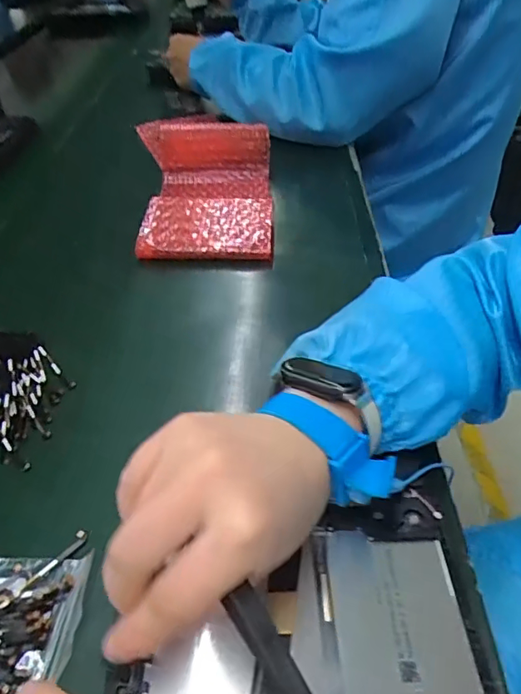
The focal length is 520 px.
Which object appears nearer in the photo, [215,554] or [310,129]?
[215,554]

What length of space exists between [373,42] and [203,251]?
1.084 feet

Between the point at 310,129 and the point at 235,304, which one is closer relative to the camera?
the point at 235,304

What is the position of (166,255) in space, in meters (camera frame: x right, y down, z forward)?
(-0.087, -0.084, 0.479)

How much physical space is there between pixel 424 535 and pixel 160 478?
0.139 m

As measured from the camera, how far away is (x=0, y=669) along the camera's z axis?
0.767 feet

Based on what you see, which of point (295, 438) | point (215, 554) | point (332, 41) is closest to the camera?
point (215, 554)

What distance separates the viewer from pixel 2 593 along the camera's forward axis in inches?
10.14

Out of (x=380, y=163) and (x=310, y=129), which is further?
(x=380, y=163)

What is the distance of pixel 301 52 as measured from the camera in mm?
624

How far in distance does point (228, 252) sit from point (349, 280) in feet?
0.371

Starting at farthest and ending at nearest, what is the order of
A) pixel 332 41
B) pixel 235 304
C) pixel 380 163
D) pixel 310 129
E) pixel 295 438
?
1. pixel 380 163
2. pixel 310 129
3. pixel 332 41
4. pixel 235 304
5. pixel 295 438

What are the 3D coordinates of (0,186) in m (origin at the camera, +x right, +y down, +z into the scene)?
(-0.324, -0.199, 0.644)

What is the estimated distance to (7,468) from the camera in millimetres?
319

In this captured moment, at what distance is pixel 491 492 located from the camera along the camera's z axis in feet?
3.509

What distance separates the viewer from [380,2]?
571 millimetres

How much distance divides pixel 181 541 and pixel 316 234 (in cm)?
40.0

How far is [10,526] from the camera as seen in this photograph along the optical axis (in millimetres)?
288

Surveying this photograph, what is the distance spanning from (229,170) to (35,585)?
0.470m

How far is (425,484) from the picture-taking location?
0.896 feet

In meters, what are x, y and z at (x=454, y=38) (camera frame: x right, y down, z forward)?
(0.226, -0.360, 0.605)

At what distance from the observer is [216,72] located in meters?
0.705

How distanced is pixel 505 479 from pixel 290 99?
855 mm
